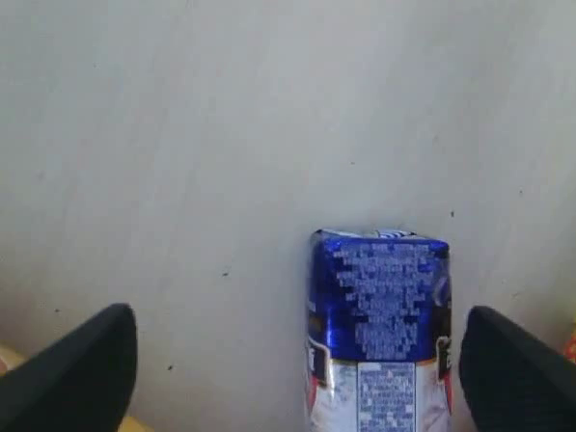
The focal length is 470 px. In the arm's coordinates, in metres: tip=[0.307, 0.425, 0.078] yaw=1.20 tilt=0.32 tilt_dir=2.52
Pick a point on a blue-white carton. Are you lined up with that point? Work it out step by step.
Blue-white carton: at (381, 337)
Spot straight below the gripper: (288, 282)
Error right in the picture ~ 0.024 m
Error up in the picture ~ -0.006 m
Picture right, in the arm's axes = (cos(yaw), sin(yaw)) = (cos(1.20), sin(1.20)) = (0.362, 0.932)
Picture up, in the arm's axes = (-sin(yaw), cos(yaw)) = (-0.932, 0.362)
Move = error right * picture right + error up * picture up = 0.024 * (0.362, 0.932) + (-0.006) * (-0.932, 0.362) = (0.014, 0.020) m
Goal = tip + move = (0.307, 0.425) + (0.014, 0.020) = (0.321, 0.445) m
Length of the move = sqrt(0.014**2 + 0.020**2) = 0.024 m
Lined up (within 0.02 m)? 0.024 >= 0.02, so no
